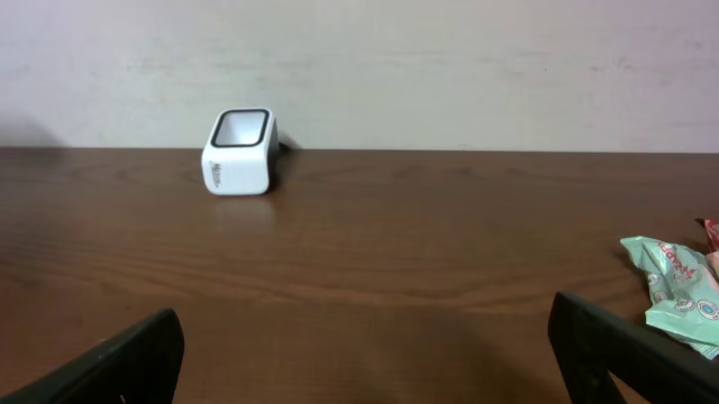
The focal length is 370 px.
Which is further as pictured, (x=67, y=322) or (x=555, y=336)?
(x=67, y=322)

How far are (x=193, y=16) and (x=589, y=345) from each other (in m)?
0.607

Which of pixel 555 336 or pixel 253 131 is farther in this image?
pixel 253 131

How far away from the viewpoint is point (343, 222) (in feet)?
1.404

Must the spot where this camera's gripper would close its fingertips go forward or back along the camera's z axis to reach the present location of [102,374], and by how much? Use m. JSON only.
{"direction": "back", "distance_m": 0.028}

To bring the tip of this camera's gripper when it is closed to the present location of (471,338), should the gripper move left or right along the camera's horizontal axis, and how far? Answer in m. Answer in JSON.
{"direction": "right", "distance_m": 0.091}

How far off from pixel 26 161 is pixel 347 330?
65.4 cm

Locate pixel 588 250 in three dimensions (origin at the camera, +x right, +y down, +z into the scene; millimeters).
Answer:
(240, 52, 374)

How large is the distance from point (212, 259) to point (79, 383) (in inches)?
13.10

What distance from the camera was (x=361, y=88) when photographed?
21.70 inches

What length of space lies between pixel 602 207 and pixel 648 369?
454mm

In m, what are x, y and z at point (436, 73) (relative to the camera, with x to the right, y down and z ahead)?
(0.118, -0.186, 0.533)

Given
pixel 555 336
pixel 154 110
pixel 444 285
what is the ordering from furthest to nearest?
pixel 154 110, pixel 444 285, pixel 555 336

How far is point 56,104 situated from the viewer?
0.614m

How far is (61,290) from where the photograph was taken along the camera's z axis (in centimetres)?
34.4

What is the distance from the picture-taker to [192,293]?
13.28 inches

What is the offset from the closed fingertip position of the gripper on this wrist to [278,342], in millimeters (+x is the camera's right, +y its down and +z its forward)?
(-62, 79, 195)

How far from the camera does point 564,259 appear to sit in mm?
364

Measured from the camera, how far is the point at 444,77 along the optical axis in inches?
21.08

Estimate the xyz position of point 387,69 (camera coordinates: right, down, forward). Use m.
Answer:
(0.045, -0.193, 0.534)

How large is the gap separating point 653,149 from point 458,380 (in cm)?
54.4

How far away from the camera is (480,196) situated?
0.470 metres

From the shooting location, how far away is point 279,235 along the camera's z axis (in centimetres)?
41.1

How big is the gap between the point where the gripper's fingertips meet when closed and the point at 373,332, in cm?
21.4

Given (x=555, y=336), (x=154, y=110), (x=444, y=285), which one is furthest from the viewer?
(x=154, y=110)

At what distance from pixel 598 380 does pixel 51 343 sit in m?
0.375

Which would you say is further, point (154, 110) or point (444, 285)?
point (154, 110)
